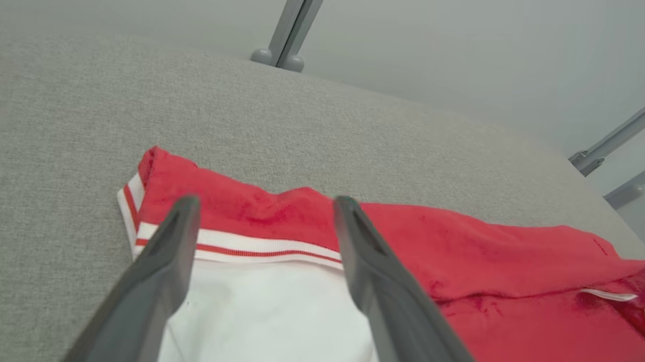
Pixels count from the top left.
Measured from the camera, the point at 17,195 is 16.9 cm away.
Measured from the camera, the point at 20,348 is 13.2 cm away.
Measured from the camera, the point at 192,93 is 28.9 cm away.
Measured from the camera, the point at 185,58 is 32.6 cm away.
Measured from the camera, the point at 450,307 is 23.9 cm away.
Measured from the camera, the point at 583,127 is 110.8 cm away.
